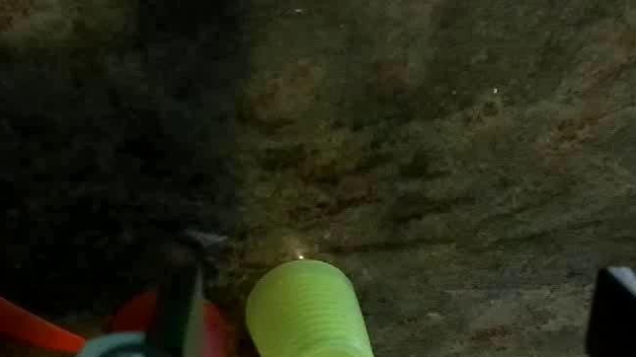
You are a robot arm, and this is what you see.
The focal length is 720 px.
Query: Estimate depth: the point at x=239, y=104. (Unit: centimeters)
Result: Roughly 42.2 centimeters from the viewpoint.
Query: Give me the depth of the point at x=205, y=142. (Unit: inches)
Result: Around 16.8 inches.
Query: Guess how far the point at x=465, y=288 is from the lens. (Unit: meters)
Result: Looks like 0.500 meters.
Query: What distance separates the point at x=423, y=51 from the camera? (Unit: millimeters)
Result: Close to 435 millimeters.
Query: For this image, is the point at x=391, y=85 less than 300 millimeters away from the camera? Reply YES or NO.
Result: NO.
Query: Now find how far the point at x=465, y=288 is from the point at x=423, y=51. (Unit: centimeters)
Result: Somewhere around 16.7 centimeters.
